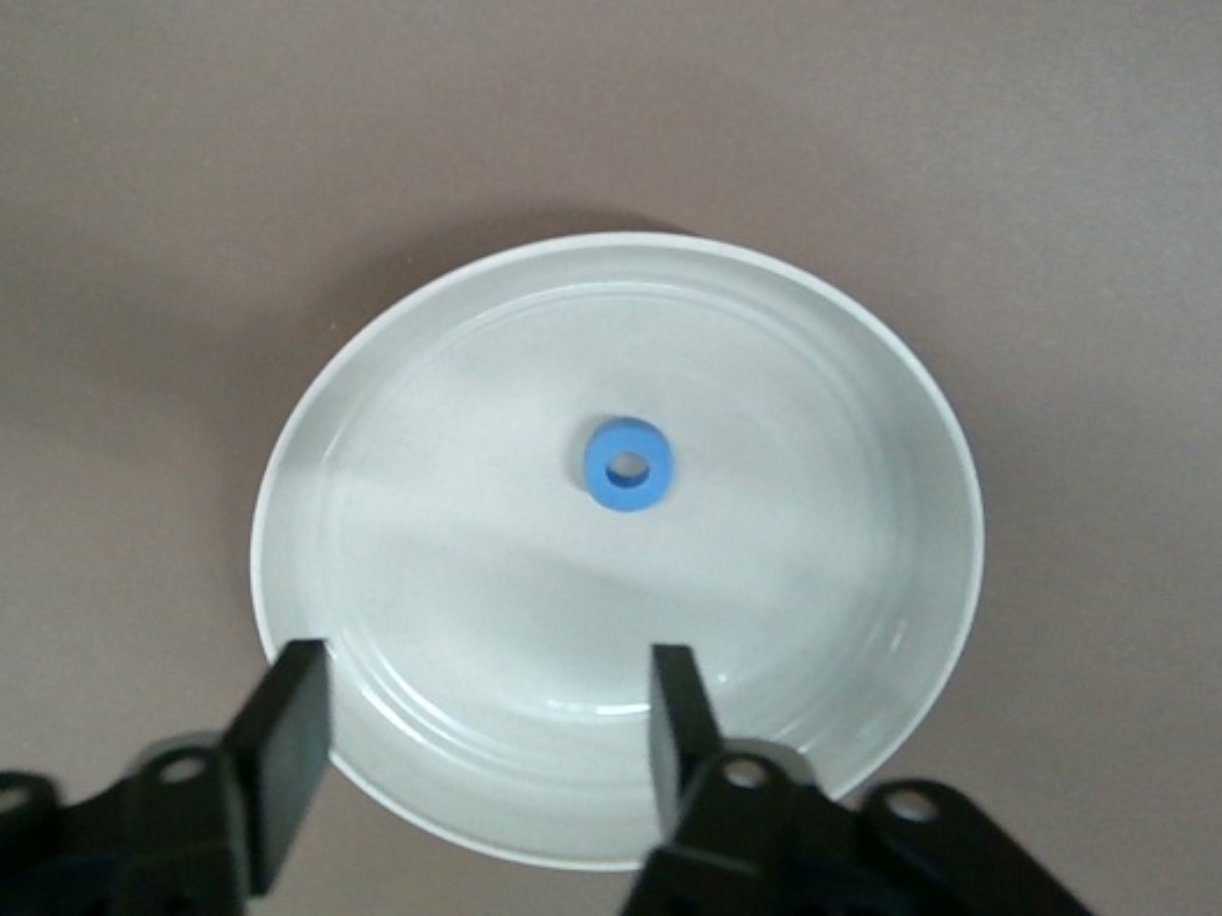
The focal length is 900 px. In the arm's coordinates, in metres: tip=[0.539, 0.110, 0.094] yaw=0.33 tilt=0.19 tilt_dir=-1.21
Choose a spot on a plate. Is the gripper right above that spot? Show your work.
Plate: at (437, 534)
Going straight down, the gripper lands at: (508, 476)
Gap right in the image ≈ -0.021 m
Gap up in the image ≈ -0.018 m
Image right, in the arm's axes = (cos(yaw), sin(yaw)) = (cos(0.33), sin(0.33)) = (0.946, 0.324)
Image up, in the arm's axes = (-sin(yaw), cos(yaw)) = (-0.324, 0.946)
Move = gap right × image right + gap up × image up = -0.021 × (0.946, 0.324) + (-0.018) × (-0.324, 0.946) = (-0.014, -0.024) m
New position = tip + move = (0.539, 0.110) + (-0.014, -0.024) = (0.525, 0.086) m
Length of the move = √((-0.014)² + (-0.024)²) = 0.028 m
Lined up (within 0.02 m)? 0.028 ≥ 0.02, so no
